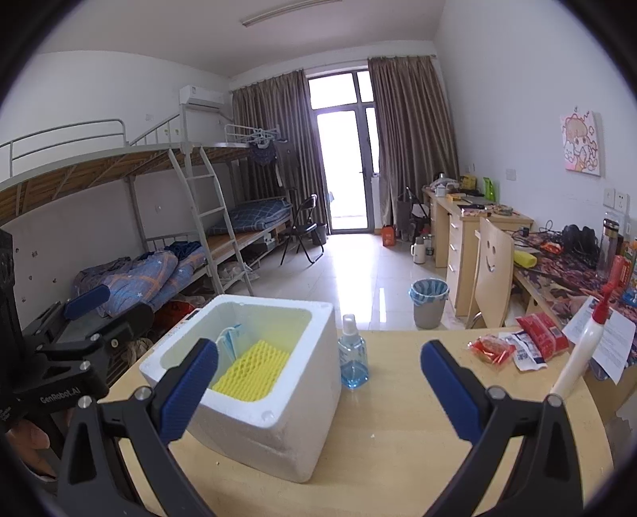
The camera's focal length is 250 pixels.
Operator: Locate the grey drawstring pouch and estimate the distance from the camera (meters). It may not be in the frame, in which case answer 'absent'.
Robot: absent
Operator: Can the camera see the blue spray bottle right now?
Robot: yes
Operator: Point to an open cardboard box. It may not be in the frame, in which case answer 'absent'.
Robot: absent
